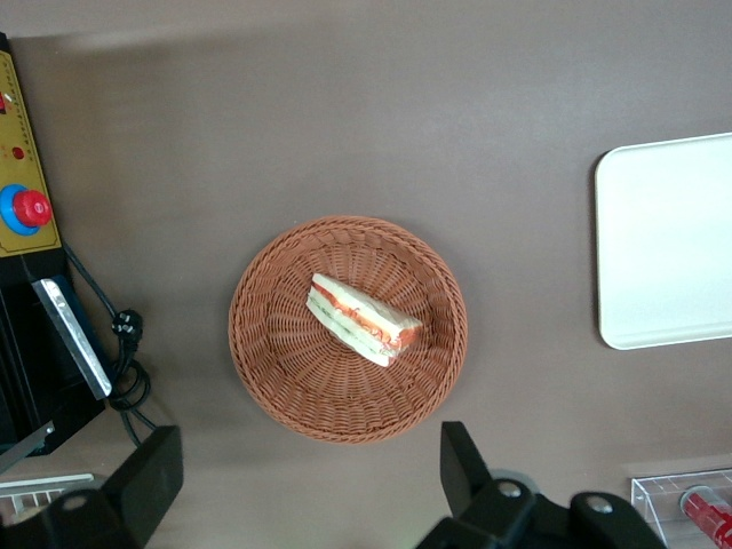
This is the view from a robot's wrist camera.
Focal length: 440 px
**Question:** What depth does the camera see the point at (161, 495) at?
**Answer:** 12.9 cm

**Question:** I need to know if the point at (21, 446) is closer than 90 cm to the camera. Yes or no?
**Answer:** yes

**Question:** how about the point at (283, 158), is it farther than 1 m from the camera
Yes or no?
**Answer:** no

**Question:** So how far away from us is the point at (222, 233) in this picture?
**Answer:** 57.7 cm

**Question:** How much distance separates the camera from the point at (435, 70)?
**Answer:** 53.7 cm

